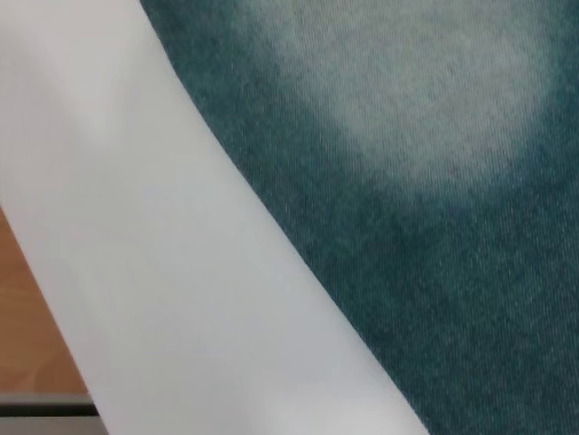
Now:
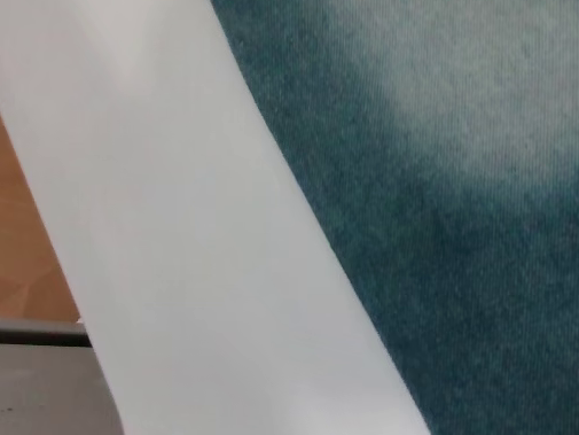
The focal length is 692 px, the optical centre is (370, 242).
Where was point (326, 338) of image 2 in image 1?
[309, 344]
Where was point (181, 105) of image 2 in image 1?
[156, 158]
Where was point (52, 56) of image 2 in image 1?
[34, 134]
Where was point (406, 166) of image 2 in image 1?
[362, 182]
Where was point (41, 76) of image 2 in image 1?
[26, 152]
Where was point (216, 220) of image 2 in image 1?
[198, 256]
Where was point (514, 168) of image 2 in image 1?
[455, 169]
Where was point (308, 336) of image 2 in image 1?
[293, 346]
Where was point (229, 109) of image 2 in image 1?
[200, 156]
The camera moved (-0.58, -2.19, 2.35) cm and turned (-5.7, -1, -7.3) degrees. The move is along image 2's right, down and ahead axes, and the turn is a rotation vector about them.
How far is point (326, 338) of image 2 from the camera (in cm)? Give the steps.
Match in image 1: (309, 344)
Lens distortion: small
Corrected for the turn = (309, 344) rotated by (5.7, 1, 7.3) degrees = (314, 267)
Parallax in y = 267 - 338 = -71 px
Pixels from centre = 267 - 242 = 25 px
Depth = (focal length * move down - pixels from centre * move ahead) / parallax = (692 * (-2.19) - 25 * 2.35) / (-71) = (-1515.48 - 58.75) / (-71) = -1574.23 / (-71) = 22.2 cm
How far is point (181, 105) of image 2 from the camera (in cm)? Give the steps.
Match in image 1: (156, 158)
Lens distortion: small
Corrected for the turn = (156, 158) rotated by (5.7, 1, 7.3) degrees = (182, 61)
Parallax in y = 61 - 105 = -44 px
Pixels from centre = 61 - 242 = -181 px
Depth = (focal length * move down - pixels from centre * move ahead) / parallax = (692 * (-2.19) - (-181) * 2.35) / (-44) = (-1515.48 - (-425.35)) / (-44) = -1090.13 / (-44) = 24.8 cm
